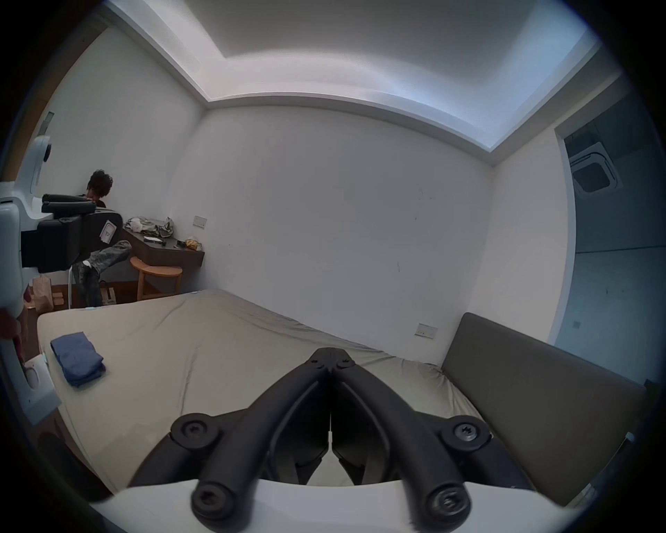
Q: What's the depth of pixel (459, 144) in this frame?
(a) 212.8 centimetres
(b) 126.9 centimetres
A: b
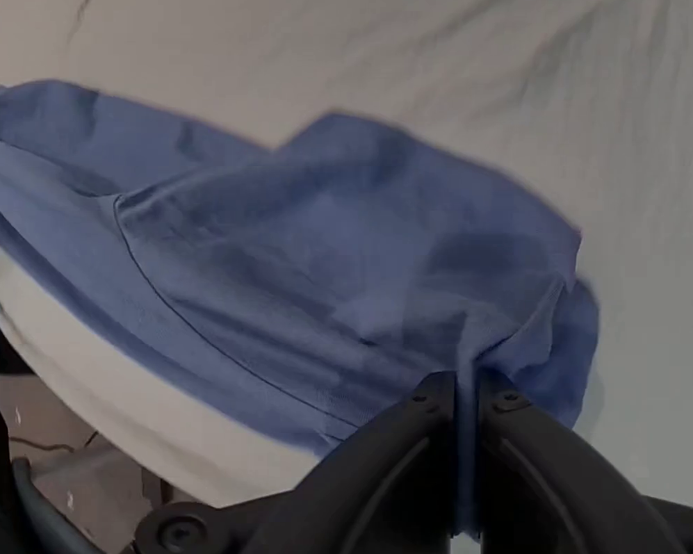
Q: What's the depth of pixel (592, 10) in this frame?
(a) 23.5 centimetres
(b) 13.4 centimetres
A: a
